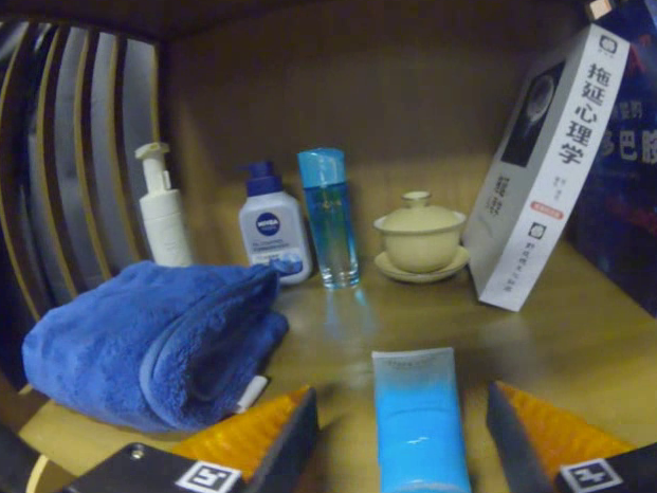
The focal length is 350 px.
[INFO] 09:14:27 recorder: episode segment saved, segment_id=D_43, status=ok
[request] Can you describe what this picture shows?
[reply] A gripper with orange fingers reaches into a wooden compartment holding a folded blue towel, a blue tube, several bottles, a lidded cup on a saucer and a leaning book with Chinese text.
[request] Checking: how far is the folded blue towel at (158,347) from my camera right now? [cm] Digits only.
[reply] 14
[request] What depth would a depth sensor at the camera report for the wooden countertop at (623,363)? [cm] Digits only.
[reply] 13
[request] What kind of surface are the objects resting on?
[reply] A wooden shelf or cabinet surface
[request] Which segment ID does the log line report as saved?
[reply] The log line reports segment ID D_43.
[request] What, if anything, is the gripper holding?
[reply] Nothing
